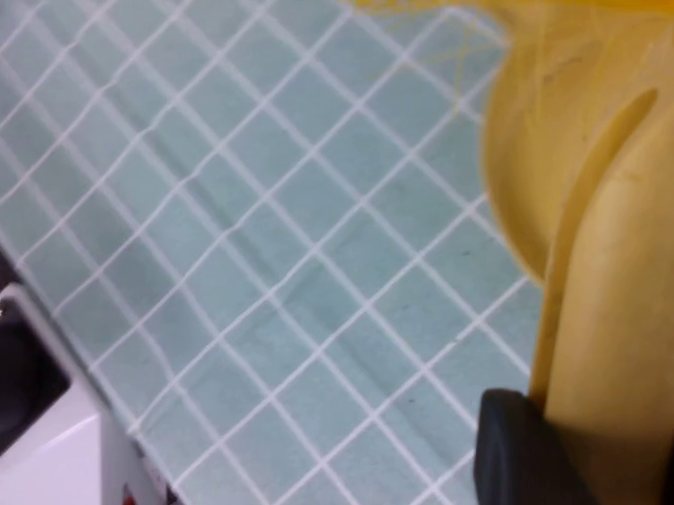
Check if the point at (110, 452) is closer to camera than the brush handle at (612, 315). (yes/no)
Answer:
No
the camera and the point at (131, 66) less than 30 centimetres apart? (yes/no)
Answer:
No
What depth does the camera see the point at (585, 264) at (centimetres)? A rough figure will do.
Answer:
9 centimetres
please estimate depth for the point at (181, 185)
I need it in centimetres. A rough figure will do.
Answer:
41 centimetres
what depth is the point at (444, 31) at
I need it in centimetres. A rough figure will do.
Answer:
37 centimetres
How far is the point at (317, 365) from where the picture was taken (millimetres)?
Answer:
368 millimetres
